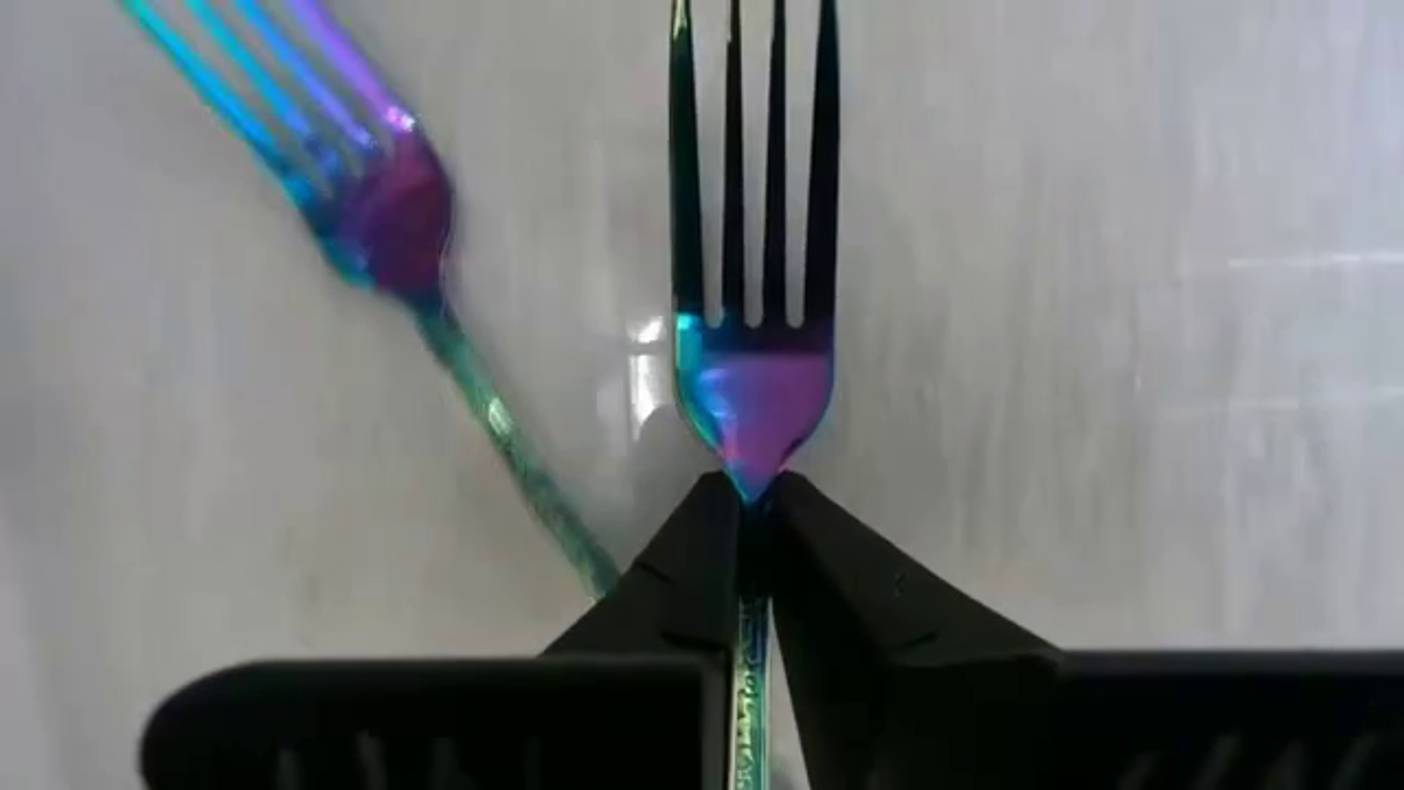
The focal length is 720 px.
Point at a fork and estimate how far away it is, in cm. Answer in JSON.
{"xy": [753, 369], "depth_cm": 10.5}
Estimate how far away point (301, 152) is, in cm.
11.6
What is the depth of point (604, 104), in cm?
11.5
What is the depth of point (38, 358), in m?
0.126
